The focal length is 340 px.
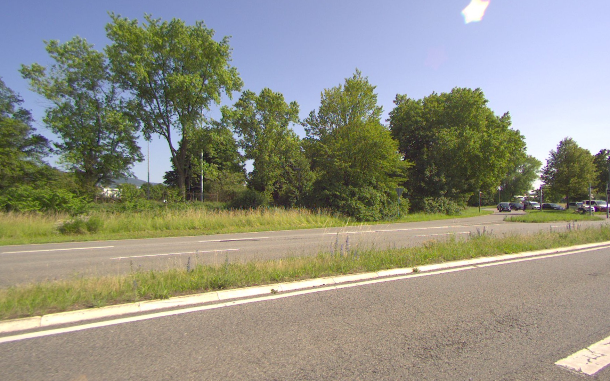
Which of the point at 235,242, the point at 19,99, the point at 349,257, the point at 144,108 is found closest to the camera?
the point at 349,257

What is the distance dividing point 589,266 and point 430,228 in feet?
35.5

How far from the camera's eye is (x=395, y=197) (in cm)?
3114

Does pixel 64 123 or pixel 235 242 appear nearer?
pixel 235 242

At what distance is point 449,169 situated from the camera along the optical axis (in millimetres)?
40336

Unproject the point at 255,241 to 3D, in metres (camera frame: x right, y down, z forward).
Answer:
(-1.85, 1.82, 12.74)

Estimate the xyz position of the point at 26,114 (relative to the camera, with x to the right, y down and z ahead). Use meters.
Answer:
(-20.96, -5.49, 25.25)

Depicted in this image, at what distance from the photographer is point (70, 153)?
85.6 feet

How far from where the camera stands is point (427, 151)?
45041 mm

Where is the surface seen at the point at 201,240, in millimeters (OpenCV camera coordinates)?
(-3987, 1857, 13041)

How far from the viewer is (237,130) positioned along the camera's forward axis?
43.8m

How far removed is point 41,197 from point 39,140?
19.4ft

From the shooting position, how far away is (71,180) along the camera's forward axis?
2927 centimetres

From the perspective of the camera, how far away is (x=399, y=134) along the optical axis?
4534 centimetres

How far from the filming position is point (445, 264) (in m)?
7.37

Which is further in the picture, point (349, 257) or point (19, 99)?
point (19, 99)

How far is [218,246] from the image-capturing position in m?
11.3

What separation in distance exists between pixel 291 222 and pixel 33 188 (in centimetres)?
1895

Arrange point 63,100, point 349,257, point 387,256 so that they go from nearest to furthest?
point 349,257 → point 387,256 → point 63,100

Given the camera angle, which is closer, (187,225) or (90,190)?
(187,225)

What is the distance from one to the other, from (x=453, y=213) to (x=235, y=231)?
2891cm

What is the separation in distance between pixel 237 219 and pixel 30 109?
19.5 metres

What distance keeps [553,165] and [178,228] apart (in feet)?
170
